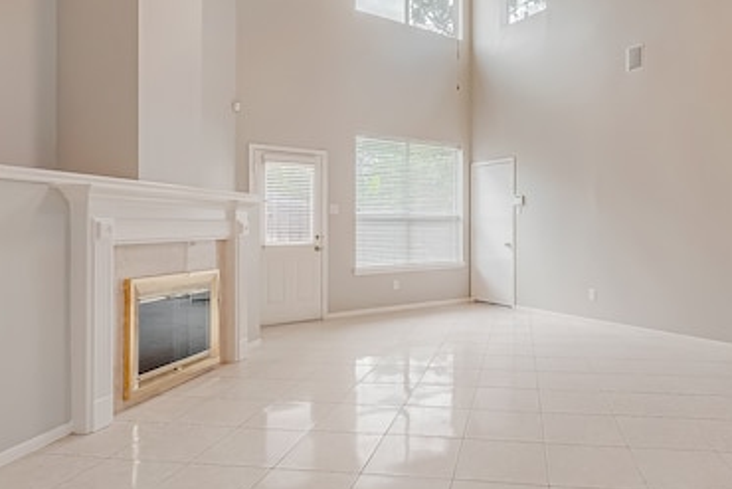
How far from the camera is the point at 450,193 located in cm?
752

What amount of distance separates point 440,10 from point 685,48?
3.76m

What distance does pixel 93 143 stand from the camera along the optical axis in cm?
384

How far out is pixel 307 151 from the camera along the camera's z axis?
6.29 meters

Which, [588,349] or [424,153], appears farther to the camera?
[424,153]

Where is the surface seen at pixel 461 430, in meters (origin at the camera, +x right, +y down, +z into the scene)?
(0.57, 1.05, 2.88)

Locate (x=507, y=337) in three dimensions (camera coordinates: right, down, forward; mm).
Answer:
(1501, 960, 5162)

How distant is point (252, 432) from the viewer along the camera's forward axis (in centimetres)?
309

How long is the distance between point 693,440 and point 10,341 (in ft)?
11.6

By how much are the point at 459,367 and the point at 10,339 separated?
2.84 m

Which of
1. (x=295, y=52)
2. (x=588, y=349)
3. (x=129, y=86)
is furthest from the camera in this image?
(x=295, y=52)

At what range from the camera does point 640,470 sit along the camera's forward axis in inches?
89.0

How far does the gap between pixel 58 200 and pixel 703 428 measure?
3.82m

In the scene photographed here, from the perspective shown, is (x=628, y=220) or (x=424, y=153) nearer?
(x=628, y=220)

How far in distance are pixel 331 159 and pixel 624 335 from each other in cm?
396

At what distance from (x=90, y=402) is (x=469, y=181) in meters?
5.60

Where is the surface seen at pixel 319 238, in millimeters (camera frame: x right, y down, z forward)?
(-489, -85, 6426)

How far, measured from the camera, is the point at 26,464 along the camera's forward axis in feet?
9.48

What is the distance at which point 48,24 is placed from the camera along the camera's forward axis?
3.84 meters

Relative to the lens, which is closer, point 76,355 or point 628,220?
point 76,355

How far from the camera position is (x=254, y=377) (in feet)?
13.8

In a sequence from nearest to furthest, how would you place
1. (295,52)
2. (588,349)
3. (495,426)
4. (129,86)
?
(495,426) → (129,86) → (588,349) → (295,52)

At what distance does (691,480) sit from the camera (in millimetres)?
2129
